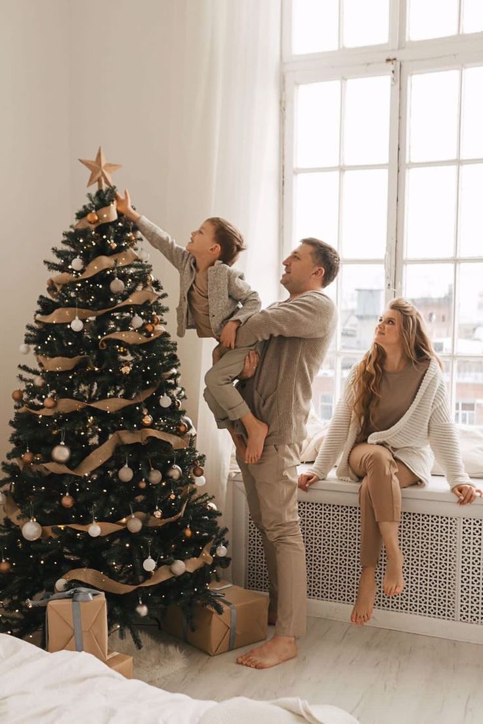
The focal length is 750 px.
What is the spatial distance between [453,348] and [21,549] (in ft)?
6.72

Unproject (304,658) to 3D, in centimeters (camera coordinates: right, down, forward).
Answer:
(22, 105, 265)

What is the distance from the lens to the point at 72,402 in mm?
2436

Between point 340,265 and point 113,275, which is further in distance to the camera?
point 340,265

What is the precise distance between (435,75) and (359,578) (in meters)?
2.23

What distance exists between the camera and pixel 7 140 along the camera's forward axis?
3.17 metres

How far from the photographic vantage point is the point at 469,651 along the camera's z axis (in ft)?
8.95

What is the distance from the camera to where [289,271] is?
282 centimetres

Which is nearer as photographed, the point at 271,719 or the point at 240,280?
the point at 271,719

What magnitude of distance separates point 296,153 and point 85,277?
5.23 feet

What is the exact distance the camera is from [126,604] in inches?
96.8

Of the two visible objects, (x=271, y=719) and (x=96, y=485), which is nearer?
(x=271, y=719)

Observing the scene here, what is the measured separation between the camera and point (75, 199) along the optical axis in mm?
3584

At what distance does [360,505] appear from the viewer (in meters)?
2.87

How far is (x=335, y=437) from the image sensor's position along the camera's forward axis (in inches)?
119

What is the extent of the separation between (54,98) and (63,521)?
6.69 ft

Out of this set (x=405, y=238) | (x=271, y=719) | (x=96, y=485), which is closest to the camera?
(x=271, y=719)

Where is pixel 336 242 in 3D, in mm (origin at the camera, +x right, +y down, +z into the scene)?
(458, -574, 3590)

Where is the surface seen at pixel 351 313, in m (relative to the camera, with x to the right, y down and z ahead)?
(0.52, -0.23, 3.57)

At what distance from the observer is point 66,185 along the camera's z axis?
3.57 meters

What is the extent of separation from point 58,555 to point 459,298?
6.78 feet

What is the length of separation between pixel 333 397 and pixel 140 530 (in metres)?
1.43

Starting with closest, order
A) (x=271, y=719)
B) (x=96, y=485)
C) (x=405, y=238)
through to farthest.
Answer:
(x=271, y=719), (x=96, y=485), (x=405, y=238)
